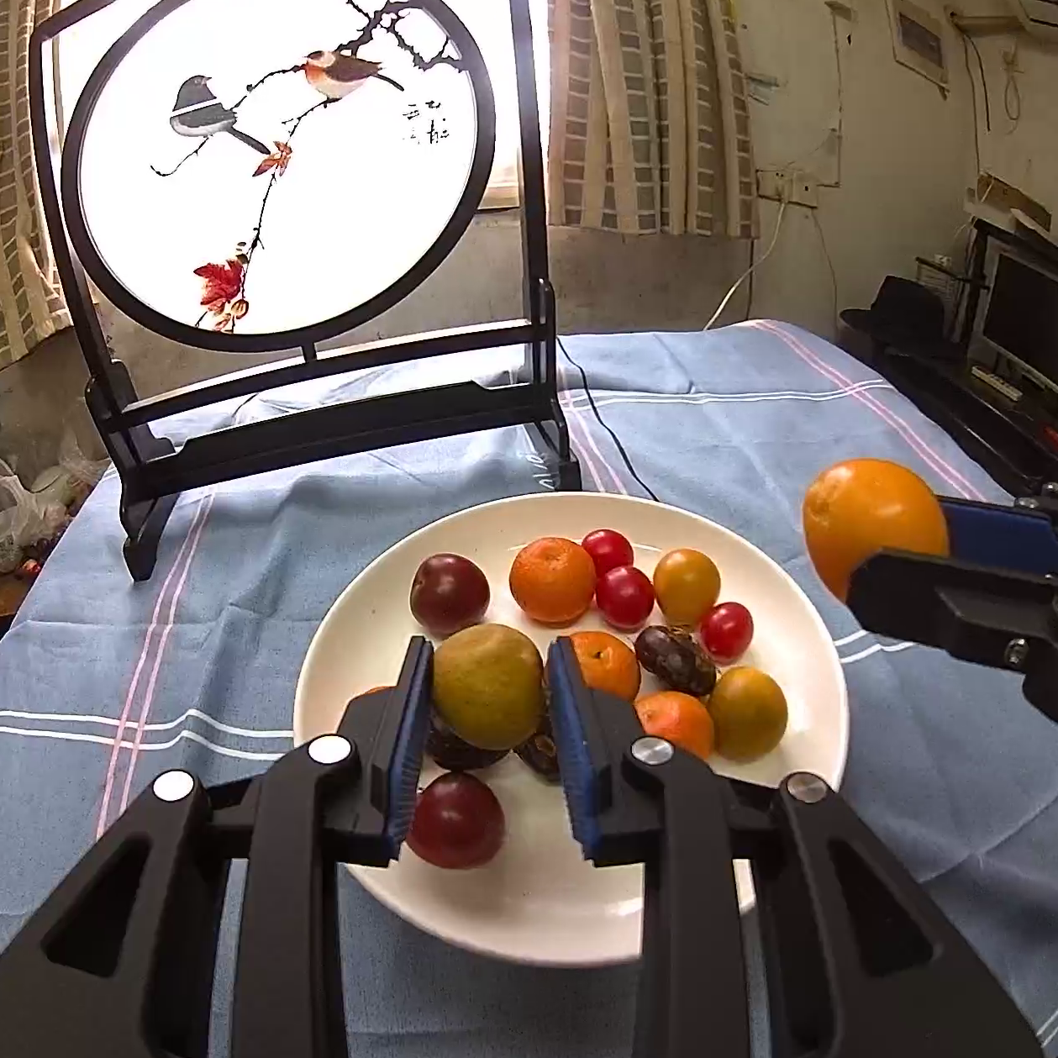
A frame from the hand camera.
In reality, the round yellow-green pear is 2.4 centimetres wide.
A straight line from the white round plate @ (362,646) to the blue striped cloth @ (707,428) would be 35.1 centimetres long.
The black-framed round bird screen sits 24.9 centimetres from the camera.
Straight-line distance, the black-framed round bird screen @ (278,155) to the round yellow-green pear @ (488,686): 33.7 centimetres.
